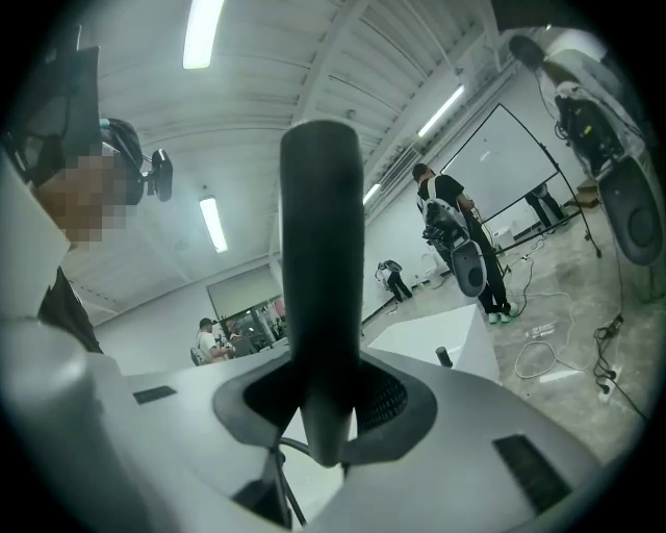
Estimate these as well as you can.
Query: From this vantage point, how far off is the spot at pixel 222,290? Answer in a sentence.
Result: It's about 2.92 m away.
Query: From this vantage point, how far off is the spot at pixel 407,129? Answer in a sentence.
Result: It's about 1.85 m away.
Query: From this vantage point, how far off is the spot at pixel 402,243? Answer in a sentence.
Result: It's about 4.03 m away.
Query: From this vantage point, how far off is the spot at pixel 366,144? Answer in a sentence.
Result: It's about 2.11 m away.
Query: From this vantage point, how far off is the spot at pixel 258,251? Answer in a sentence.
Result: It's about 3.37 m away.
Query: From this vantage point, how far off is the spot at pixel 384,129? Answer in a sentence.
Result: It's about 1.93 m away.
